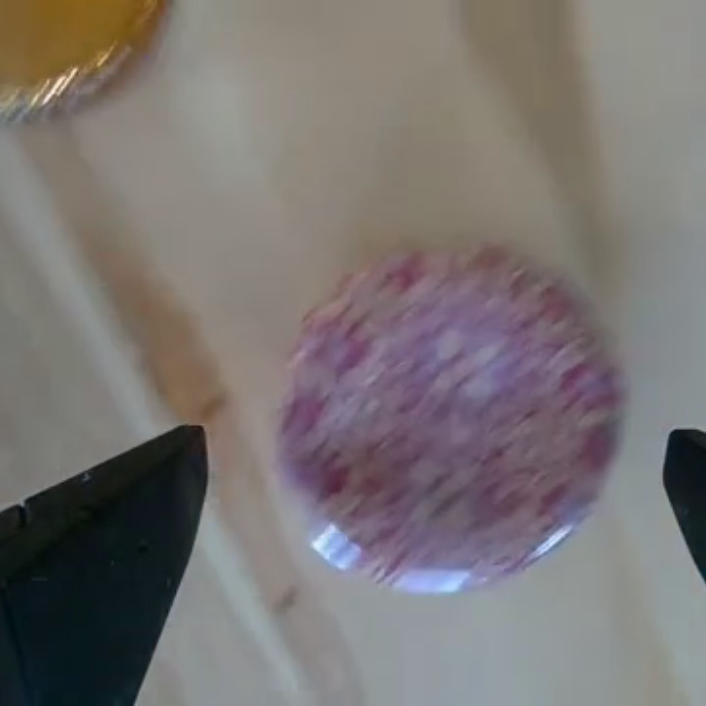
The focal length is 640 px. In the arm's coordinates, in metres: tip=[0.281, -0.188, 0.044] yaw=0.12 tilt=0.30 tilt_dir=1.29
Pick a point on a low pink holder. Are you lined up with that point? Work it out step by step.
Low pink holder: at (452, 416)
Going straight down, the gripper lands at: (439, 468)
Offset right in the picture ≈ 0.002 m
Offset up in the picture ≈ 0.010 m
Picture right, in the arm's axes = (cos(yaw), sin(yaw)) = (cos(0.12), sin(0.12)) = (0.993, 0.120)
Picture up, in the arm's axes = (-sin(yaw), cos(yaw)) = (-0.120, 0.993)
Move = offset right * picture right + offset up * picture up = 0.002 * (0.993, 0.120) + 0.010 * (-0.120, 0.993) = (0.001, 0.010) m
New position = tip + move = (0.281, -0.188) + (0.001, 0.010) = (0.282, -0.178) m
Length of the move = sqrt(0.001^2 + 0.010^2) = 0.010 m
Lined up (within 0.02 m)? 0.010 < 0.02, so yes
